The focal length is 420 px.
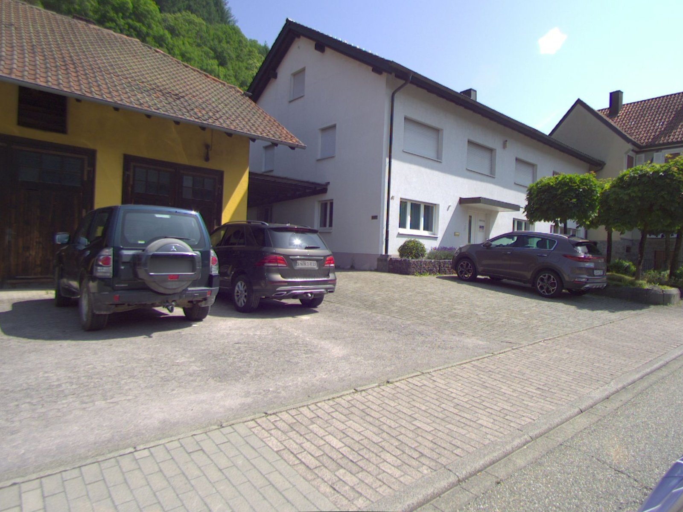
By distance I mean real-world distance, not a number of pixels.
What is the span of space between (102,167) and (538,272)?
465 inches

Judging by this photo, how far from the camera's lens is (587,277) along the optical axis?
10523mm

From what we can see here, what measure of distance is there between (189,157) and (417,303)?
796 cm

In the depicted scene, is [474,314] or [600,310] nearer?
[474,314]

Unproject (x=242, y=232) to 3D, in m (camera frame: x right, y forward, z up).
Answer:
(-2.04, 8.82, 0.48)

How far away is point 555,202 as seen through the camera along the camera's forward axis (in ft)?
42.9

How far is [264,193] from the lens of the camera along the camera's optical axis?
1920cm

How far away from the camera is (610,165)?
82.1 ft

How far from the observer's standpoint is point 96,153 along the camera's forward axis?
1107 centimetres

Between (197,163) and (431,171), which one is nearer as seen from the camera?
(197,163)

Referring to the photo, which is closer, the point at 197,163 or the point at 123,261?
the point at 123,261

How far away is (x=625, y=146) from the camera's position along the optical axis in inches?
961

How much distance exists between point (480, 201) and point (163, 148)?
11525mm

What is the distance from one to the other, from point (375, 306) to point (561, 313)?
3879 mm

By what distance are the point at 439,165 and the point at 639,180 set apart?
22.6 feet

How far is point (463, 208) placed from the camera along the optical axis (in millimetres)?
17505

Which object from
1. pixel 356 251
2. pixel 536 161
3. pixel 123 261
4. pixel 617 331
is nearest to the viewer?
pixel 123 261

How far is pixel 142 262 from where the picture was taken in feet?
19.4

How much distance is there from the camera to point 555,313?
8788 millimetres

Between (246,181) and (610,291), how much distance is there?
11.4 metres

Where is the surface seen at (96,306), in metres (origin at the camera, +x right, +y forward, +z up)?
(-3.41, 6.00, -0.68)

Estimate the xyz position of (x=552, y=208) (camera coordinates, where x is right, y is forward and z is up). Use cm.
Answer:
(661, 1309, 142)

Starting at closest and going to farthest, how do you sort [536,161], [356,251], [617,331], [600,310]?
[617,331] < [600,310] < [356,251] < [536,161]
